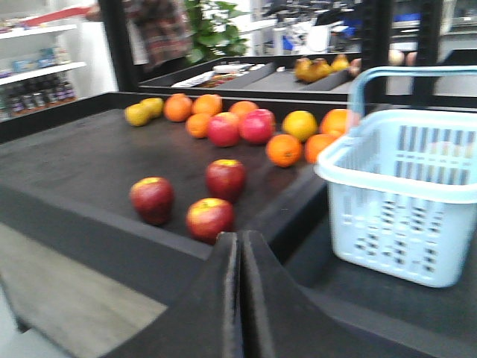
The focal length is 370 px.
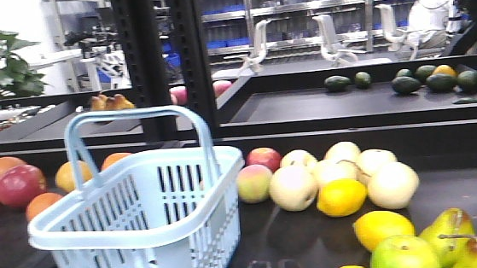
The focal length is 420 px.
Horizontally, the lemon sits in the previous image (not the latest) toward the left.
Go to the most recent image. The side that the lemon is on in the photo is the right.
